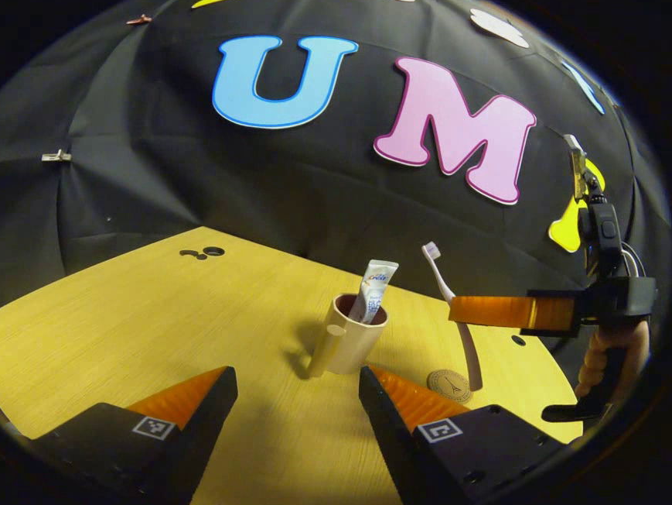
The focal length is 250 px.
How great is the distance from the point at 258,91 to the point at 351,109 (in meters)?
0.205

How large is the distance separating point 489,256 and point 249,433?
23.60 inches

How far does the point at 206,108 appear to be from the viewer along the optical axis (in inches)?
17.21

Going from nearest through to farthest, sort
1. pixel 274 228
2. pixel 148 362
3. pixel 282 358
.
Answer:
pixel 148 362, pixel 282 358, pixel 274 228

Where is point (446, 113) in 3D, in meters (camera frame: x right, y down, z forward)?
(0.236, -0.318, 0.394)

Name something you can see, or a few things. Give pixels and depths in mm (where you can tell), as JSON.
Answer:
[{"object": "beige cup", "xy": [349, 348], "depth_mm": 277}, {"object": "round coaster", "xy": [449, 384], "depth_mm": 313}, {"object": "toothbrush", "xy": [440, 279]}, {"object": "white toothpaste tube", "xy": [376, 289], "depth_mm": 307}]

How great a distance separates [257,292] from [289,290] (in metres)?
0.064

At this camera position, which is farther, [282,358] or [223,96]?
[223,96]

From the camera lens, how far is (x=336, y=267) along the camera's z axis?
0.629 m

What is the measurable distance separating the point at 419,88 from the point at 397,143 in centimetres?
15.5

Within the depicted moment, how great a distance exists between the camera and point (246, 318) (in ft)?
1.147

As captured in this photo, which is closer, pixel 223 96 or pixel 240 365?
pixel 240 365

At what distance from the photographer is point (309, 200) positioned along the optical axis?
54.5cm

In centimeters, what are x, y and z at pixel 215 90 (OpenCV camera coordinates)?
(-25.5, -43.1, 40.2)

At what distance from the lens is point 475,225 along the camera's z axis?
49.7 centimetres

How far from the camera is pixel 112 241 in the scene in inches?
19.93

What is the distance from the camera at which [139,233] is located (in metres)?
0.558

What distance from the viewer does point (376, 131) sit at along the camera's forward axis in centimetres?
44.1
